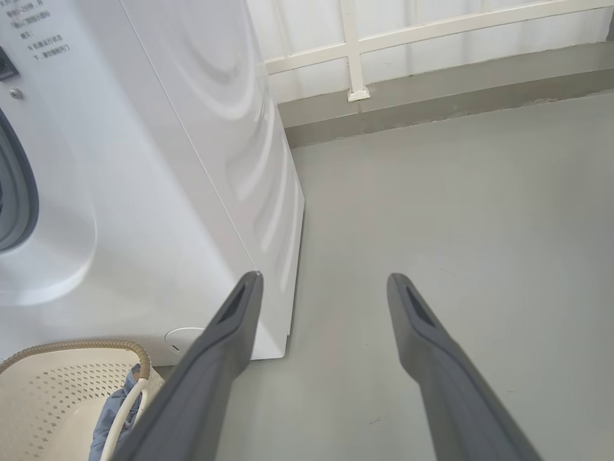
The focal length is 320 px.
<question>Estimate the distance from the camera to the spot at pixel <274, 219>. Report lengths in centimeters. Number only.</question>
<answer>51.9</answer>
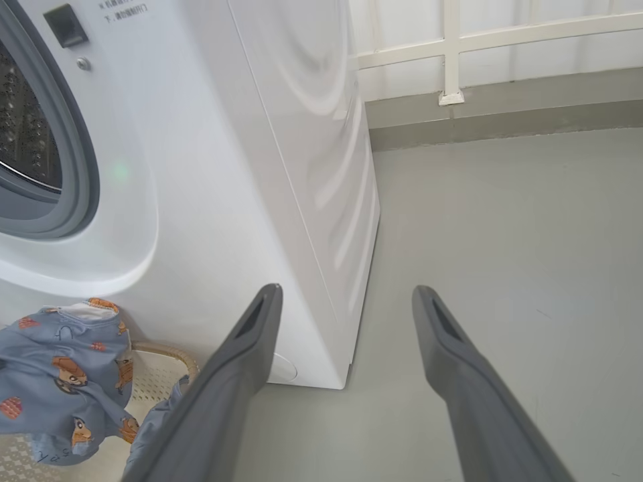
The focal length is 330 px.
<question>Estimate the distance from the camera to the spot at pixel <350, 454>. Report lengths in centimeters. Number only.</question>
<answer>39.7</answer>
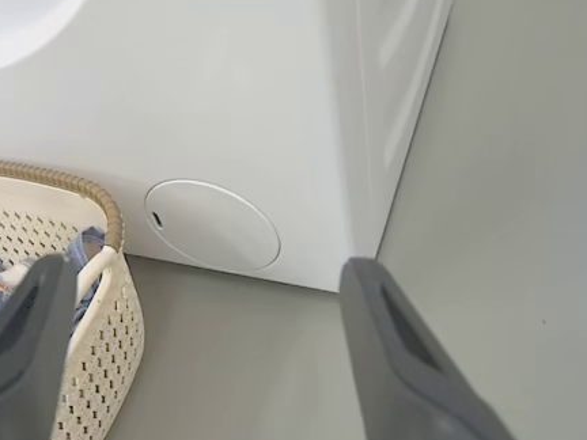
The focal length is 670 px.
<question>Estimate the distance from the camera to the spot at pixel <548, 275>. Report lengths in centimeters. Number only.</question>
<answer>52.7</answer>
